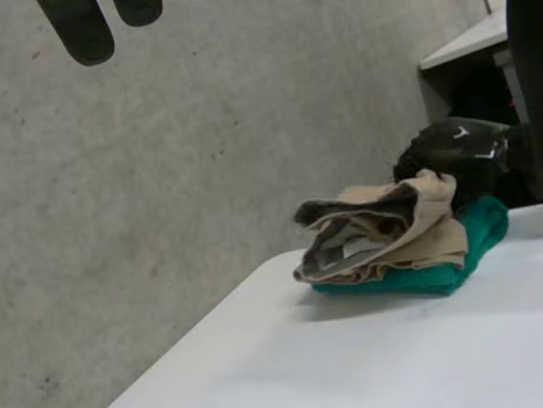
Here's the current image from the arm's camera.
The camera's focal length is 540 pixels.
Input: What depth would a depth sensor at the camera report for the white table near 405,404? Use a full sentence.
Output: Looking through the camera, the white table near 405,404 is about 44.7 cm away.
Input: Tell me which of the teal towel near 472,253 and pixel 38,29 sits nearer to the lens. Use a full sentence.
Output: Weighing the teal towel near 472,253 against pixel 38,29 for camera distance, the nearer is the teal towel near 472,253.
Input: Quick one: depth of the crumpled beige cloth near 397,225? Use a full sentence.
Output: From the viewpoint of this photo, the crumpled beige cloth near 397,225 is 57.3 cm away.
Input: Assess if pixel 475,32 is at a larger distance from the camera than pixel 12,12. Return a boolean.
Output: True
Input: Which is more close to camera, pixel 472,330 or pixel 72,242? Use a full sentence.
Output: Checking pixel 472,330 against pixel 72,242, the one with less depth is pixel 472,330.
Input: Could you estimate how far pixel 0,103 is from the camera? Use a full sentence.
Output: Pixel 0,103 sits 66.7 cm from the camera.
